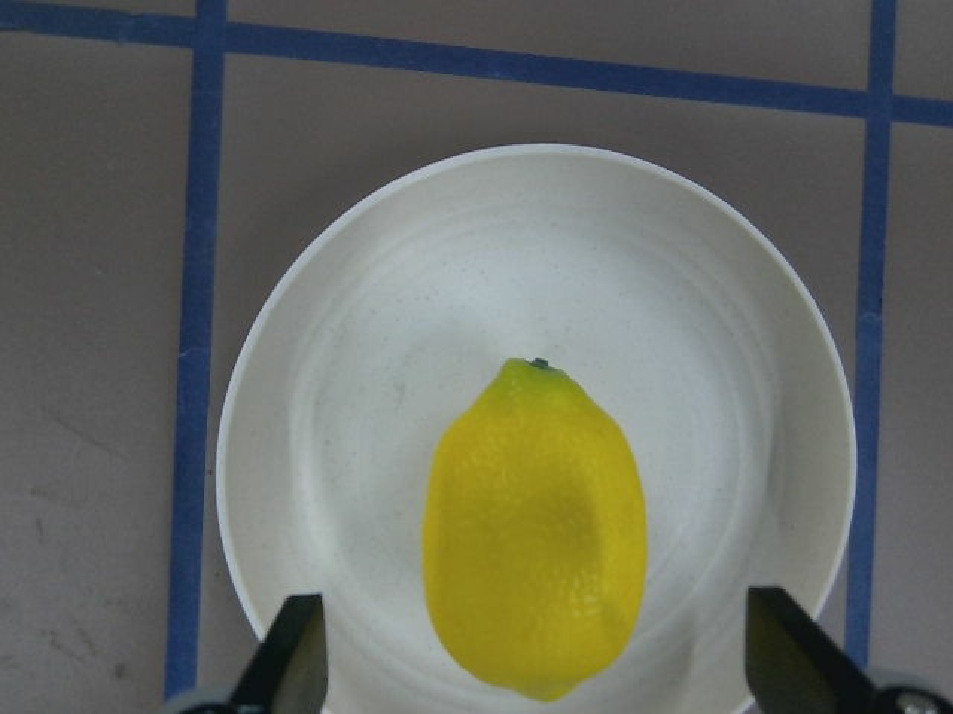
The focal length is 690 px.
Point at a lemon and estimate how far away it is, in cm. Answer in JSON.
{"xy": [536, 536], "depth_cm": 17.0}
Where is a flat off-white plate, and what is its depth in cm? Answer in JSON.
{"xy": [373, 298], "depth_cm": 21.9}
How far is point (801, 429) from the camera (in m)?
0.227
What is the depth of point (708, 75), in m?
0.238
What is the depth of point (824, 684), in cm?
11.2
